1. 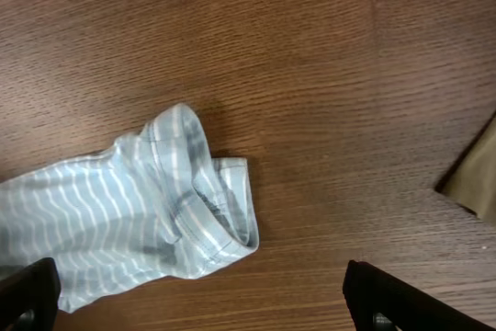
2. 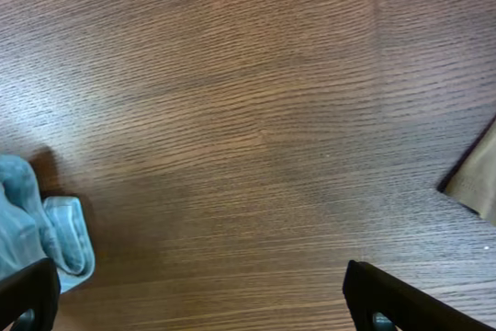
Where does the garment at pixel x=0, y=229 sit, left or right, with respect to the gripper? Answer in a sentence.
With the gripper as reference, the garment at pixel x=0, y=229 sits to the left.
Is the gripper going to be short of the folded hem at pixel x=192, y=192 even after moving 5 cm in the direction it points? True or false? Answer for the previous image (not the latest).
true
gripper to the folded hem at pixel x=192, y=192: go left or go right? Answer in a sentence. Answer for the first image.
The lateral correction needed for the folded hem at pixel x=192, y=192 is to the left.
